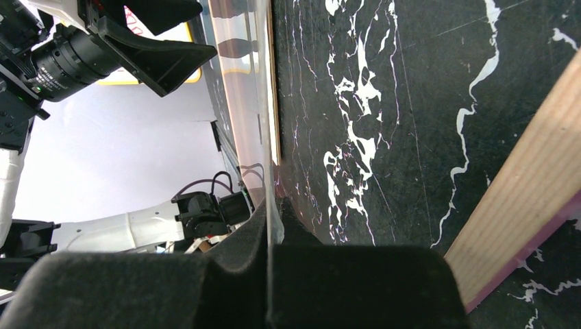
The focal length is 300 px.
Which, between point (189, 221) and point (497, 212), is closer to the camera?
point (497, 212)

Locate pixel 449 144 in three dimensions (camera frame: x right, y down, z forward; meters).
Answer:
(0.064, -0.009, 0.119)

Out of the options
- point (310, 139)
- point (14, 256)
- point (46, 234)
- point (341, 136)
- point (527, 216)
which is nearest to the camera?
point (527, 216)

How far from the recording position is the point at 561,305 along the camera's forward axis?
0.10 m

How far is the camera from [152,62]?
324 mm

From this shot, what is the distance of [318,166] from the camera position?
24.8cm

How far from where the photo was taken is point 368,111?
0.16 meters

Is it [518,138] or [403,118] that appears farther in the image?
[403,118]

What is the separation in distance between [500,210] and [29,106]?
430 millimetres

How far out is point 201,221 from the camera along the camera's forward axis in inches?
21.14

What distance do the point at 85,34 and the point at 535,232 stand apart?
1.296ft

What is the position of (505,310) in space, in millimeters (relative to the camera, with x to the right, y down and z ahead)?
(87, 58, 119)

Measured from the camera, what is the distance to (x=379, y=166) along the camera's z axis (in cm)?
16.8

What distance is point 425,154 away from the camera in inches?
5.21

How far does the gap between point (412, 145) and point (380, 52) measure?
0.05m

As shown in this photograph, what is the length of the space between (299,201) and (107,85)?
1.879 ft

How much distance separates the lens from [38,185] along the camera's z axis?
0.71m

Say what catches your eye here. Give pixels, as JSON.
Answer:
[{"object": "clear sheet", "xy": [257, 103]}]
